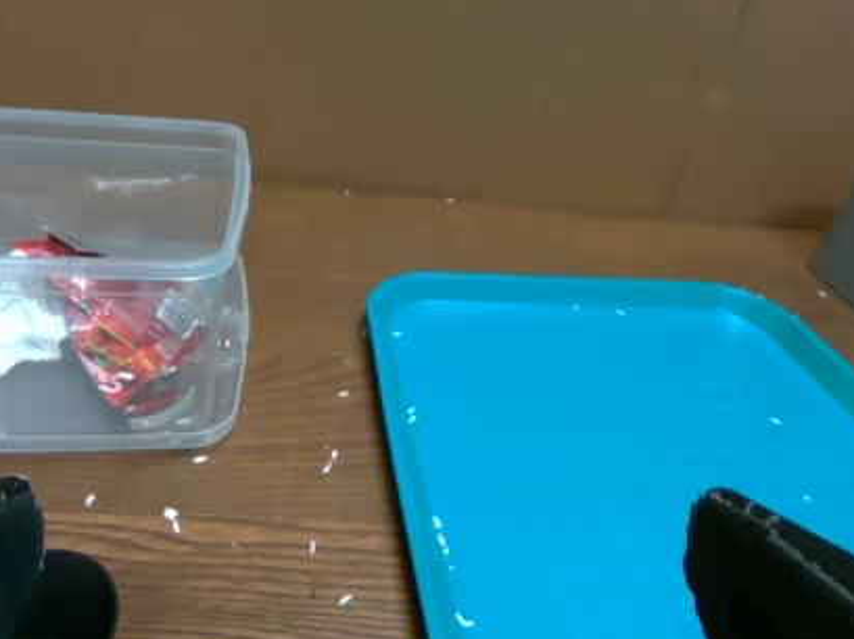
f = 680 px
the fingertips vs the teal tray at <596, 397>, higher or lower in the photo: lower
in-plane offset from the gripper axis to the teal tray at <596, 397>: 13.2 centimeters right / 16.2 centimeters down
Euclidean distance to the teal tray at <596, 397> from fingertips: 32.5 centimeters
